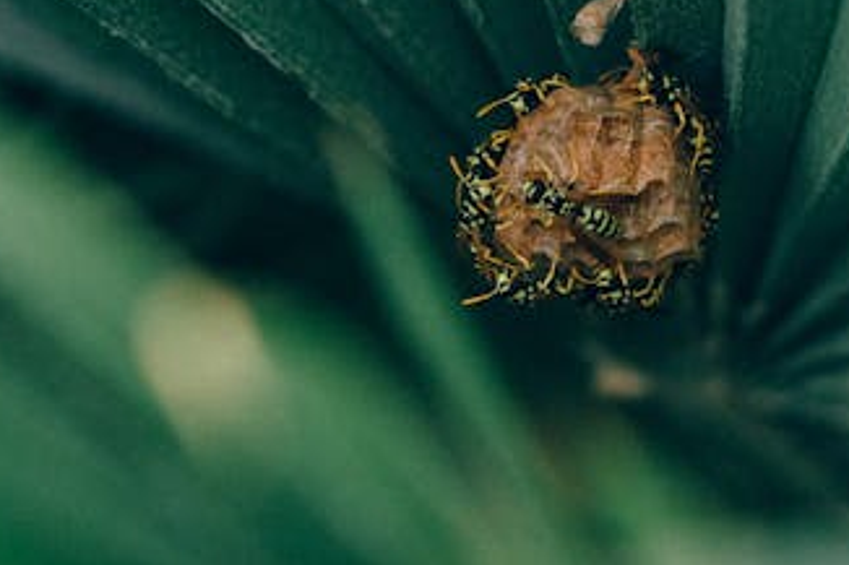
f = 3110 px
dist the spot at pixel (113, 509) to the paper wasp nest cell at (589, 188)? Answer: It's about 0.174m.
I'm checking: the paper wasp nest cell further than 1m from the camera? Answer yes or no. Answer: no
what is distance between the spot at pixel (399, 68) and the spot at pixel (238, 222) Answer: My estimate is 0.093m.
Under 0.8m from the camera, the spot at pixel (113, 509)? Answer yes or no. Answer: yes
